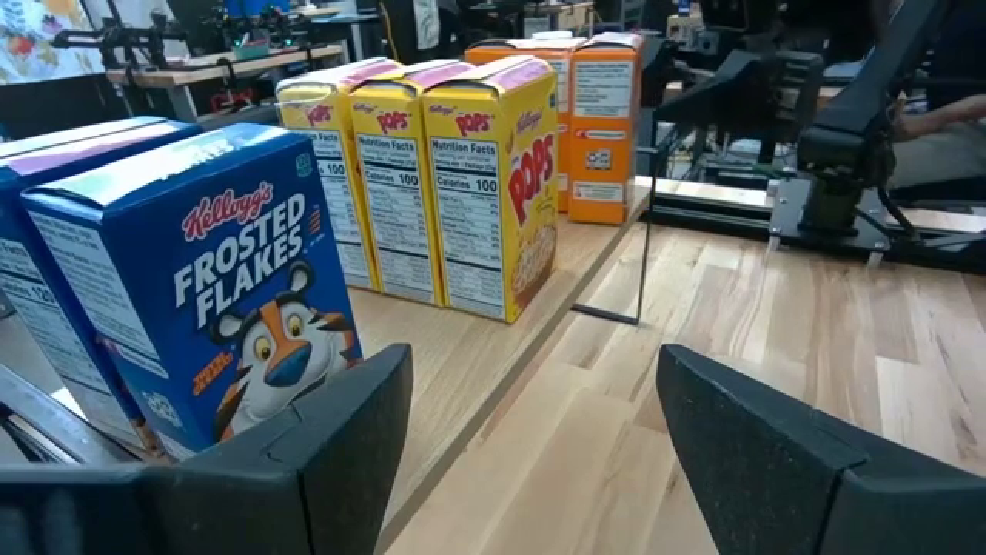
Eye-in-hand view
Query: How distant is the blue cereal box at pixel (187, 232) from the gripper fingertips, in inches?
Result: ~4.2in
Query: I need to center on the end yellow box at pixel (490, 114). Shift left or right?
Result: left
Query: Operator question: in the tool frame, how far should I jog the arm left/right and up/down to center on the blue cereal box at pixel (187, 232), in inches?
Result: 3.8in left, 0.8in up
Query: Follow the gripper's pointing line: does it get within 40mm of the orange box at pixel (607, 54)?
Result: no
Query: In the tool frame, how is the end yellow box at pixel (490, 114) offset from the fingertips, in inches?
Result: 0.5in left, 1.9in up, 5.3in forward
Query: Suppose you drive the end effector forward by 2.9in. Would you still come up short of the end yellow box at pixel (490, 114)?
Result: yes
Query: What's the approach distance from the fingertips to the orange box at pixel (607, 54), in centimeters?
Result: ~25.3cm
